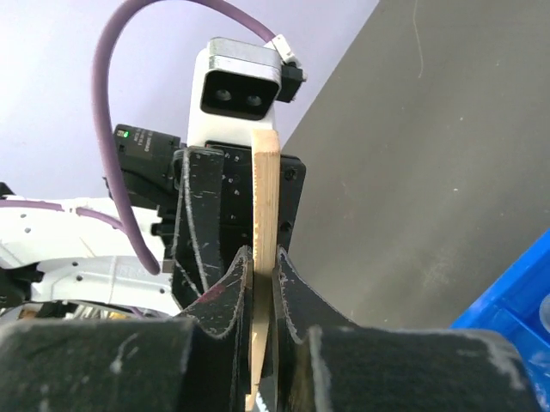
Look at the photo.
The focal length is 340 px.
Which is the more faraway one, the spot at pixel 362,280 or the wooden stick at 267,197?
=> spot at pixel 362,280
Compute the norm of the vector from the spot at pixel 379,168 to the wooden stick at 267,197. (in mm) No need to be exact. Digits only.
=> 451
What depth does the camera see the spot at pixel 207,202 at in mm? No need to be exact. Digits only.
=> 192
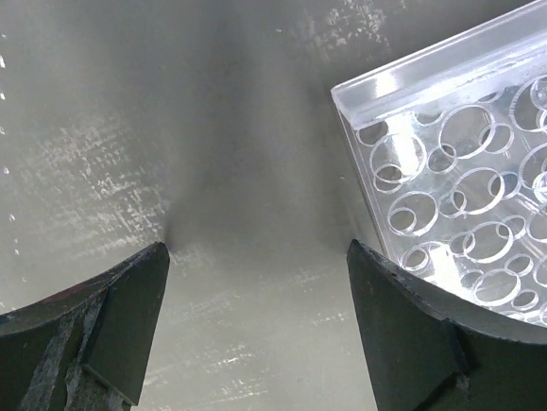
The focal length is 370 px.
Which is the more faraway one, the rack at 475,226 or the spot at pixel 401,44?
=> rack at 475,226
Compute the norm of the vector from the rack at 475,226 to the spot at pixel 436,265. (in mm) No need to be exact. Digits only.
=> 23
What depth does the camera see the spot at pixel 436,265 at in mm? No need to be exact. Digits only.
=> 159
